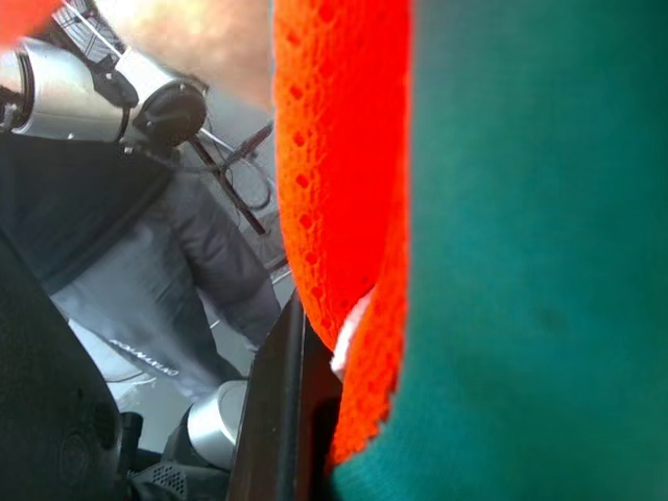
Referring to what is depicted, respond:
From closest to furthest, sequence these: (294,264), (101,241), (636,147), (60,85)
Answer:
1. (636,147)
2. (294,264)
3. (60,85)
4. (101,241)

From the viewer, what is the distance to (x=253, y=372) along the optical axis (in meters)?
0.075

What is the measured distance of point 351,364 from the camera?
6.1cm

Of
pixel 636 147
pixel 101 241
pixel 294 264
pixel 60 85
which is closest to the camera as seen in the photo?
pixel 636 147

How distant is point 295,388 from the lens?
0.062 m

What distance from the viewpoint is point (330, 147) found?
62mm

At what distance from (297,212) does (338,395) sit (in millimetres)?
29

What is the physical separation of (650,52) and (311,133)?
42 mm

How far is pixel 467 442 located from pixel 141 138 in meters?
0.346

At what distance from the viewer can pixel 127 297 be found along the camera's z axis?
0.661m

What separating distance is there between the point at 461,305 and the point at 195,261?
73.3 centimetres

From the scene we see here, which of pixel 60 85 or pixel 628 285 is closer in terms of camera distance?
pixel 628 285

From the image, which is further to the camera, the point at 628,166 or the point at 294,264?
the point at 294,264

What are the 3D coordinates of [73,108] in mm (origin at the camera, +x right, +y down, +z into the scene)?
(-178, -99, 284)

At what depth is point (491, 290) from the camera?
5.2 cm

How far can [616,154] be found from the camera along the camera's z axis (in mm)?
49

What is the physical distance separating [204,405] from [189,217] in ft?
1.229

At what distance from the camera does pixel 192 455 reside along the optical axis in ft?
1.214

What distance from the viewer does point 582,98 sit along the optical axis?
0.159 feet

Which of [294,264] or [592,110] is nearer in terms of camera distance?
[592,110]

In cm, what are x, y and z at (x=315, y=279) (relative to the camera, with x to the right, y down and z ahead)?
(-0.2, 0.5, 6.8)

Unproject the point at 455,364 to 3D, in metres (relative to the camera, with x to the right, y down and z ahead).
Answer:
(0.016, 0.015, 0.053)

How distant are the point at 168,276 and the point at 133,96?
0.430 m
